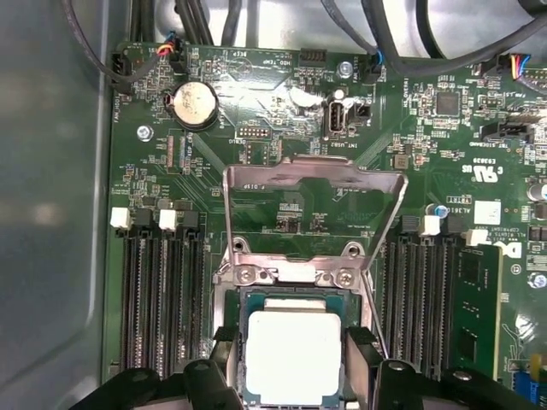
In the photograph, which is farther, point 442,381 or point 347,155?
point 347,155

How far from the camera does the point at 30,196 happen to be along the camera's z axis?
0.364 ft

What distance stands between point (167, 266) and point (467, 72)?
175 millimetres

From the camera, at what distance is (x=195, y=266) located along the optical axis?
0.16m

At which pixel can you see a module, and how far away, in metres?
[479,308], 0.143 metres

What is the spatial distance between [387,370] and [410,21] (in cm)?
17.2

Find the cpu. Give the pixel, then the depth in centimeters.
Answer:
(292, 354), 15.4 centimeters

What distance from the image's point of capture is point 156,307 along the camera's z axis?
0.525ft

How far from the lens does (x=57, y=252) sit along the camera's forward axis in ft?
0.42

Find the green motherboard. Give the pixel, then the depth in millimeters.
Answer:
(257,128), 164 millimeters

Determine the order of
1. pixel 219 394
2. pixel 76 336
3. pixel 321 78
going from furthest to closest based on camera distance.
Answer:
pixel 321 78 > pixel 76 336 > pixel 219 394

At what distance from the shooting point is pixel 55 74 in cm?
12.0

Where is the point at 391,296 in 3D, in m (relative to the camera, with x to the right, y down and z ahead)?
(0.057, 0.043, 0.164)

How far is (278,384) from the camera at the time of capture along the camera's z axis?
15.5 centimetres

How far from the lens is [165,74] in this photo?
6.39 inches

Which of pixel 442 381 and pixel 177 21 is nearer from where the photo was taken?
pixel 442 381

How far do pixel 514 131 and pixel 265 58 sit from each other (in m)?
0.12

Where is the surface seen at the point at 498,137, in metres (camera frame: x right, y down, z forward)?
(0.112, -0.035, 0.166)

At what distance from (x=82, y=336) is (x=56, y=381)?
0.065 feet

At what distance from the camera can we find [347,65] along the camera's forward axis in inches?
6.43
